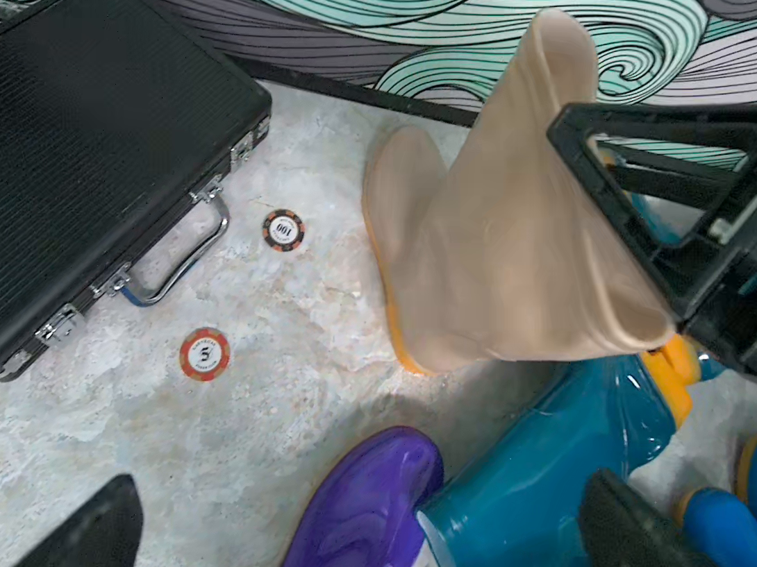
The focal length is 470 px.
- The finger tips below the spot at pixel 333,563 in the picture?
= no
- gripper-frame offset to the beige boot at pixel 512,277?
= right: 82 mm, then down: 53 mm, then forward: 153 mm
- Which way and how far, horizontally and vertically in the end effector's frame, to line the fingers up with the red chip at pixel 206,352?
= left: 130 mm, then down: 182 mm
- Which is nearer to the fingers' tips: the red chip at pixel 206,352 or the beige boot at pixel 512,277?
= beige boot
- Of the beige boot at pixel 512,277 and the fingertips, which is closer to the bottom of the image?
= the fingertips
